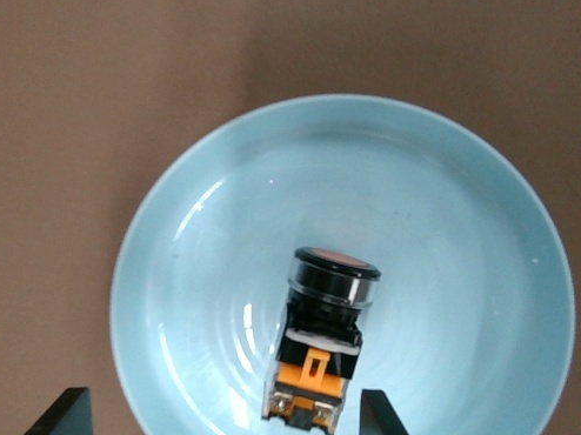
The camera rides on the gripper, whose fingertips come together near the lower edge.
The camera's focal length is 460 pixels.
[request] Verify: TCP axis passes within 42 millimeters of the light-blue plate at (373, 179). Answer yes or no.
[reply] No
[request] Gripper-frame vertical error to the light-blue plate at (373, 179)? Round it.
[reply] You'd move 9 centimeters up.
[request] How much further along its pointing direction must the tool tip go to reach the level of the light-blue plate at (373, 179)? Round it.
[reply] Around 3 centimeters forward.
